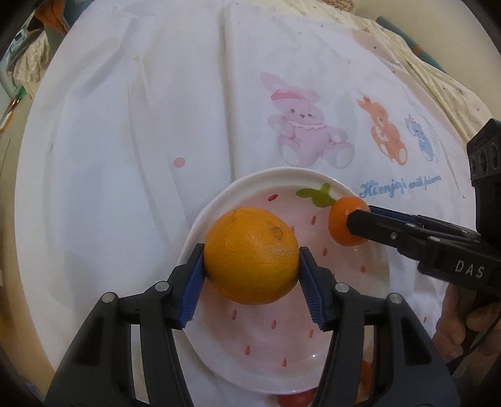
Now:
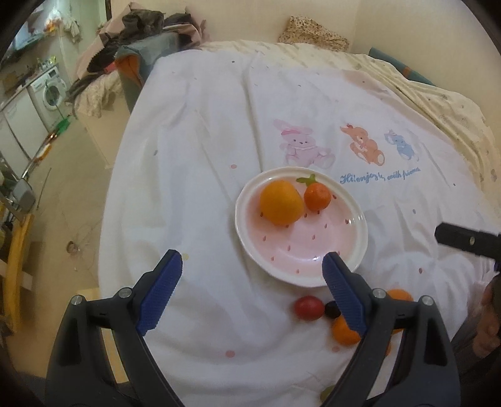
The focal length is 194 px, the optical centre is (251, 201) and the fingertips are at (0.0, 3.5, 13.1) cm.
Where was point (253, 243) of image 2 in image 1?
[211, 334]
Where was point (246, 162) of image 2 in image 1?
[205, 154]
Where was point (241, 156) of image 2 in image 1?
[197, 140]
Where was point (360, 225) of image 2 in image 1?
[383, 276]
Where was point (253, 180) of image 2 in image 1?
[217, 199]
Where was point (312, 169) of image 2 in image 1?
[320, 172]
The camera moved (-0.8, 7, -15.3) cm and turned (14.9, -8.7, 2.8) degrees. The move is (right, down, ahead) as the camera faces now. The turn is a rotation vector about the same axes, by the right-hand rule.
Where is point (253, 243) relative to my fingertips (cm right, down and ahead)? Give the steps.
Match in image 1: (211, 334)
Lens distortion: too large to triangulate
Depth by eye ≈ 24.0 cm
Right of the camera ≈ 0.2 cm
Down from the camera ≈ 5.4 cm
From the fingertips = (right, down, depth) − fingertips = (0.2, 5.4, 24.0) − (0.0, 3.5, 13.1) = (0.2, 1.9, 10.9) cm
Is that point where the fingertips would close? no
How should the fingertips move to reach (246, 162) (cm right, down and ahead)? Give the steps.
Match in image 1: (205, 154)
Lens distortion: small
Without the rotation = (205, 154) rotated by (-14.9, 8.7, -2.8) degrees = (235, 207)
Disparity in y = 207 − 162 = 45 px
Pixels from centre = 207 − 201 = 6 px
Depth = (focal length × move down − pixels from centre × move ahead) / disparity = (194 × 7 − 6 × (-15.3)) / 45 = (1358 − (-91.8)) / 45 = 1449.8 / 45 = 32.2 cm
Right of the camera = (x − centre x) × depth / focal length = (246 − 251) × 32.2 / 194 = -0.8 cm
Down from the camera = (y − centre y) × depth / focal length = (162 − 201) × 32.2 / 194 = -6.5 cm
From the fingertips = (right, down, depth) − fingertips = (-0.8, -6.5, 32.2) − (0.0, 3.5, 13.1) = (-0.8, -10.0, 19.1) cm
Is that point where the fingertips would close? no
